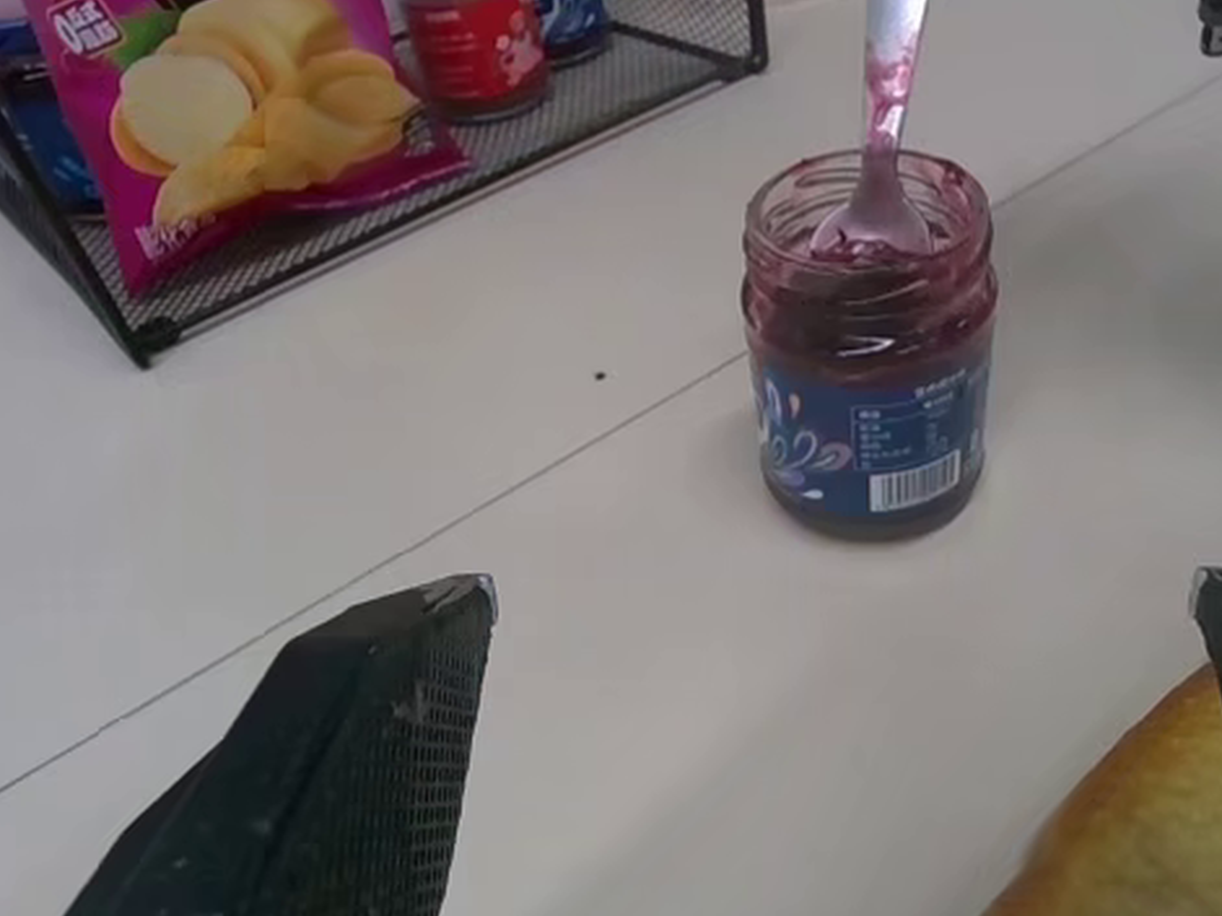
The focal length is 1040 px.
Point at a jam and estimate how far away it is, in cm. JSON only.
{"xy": [867, 330], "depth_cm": 21.5}
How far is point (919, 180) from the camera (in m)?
0.227
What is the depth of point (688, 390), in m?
0.313
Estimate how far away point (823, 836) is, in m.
0.204
